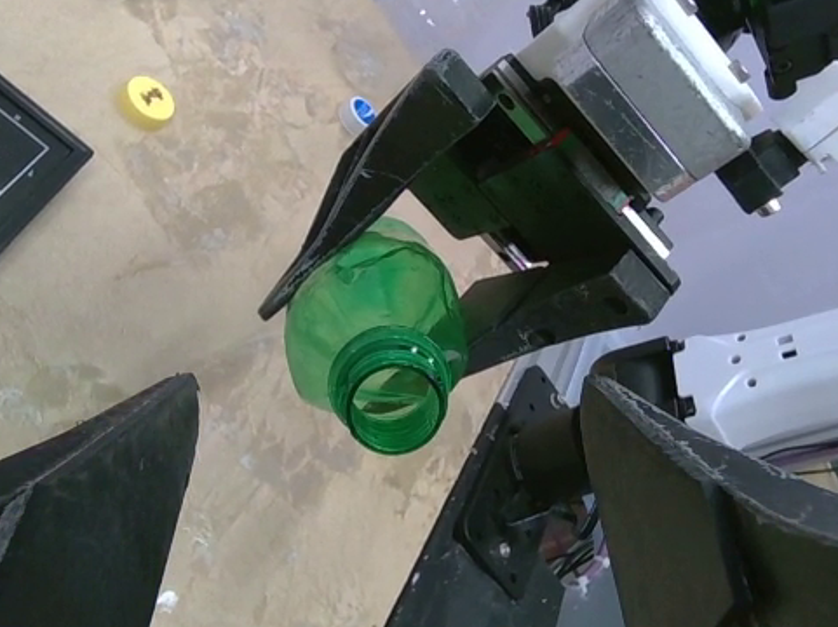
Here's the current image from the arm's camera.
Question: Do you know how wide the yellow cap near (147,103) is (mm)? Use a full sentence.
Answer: Side to side, the width of the yellow cap near (147,103) is about 30mm.

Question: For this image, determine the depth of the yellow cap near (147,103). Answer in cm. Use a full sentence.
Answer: From where the picture was taken, the yellow cap near (147,103) is about 38.7cm away.

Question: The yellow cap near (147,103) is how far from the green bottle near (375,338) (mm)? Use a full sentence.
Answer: In the real scene, the green bottle near (375,338) and the yellow cap near (147,103) are separated by 284mm, point to point.

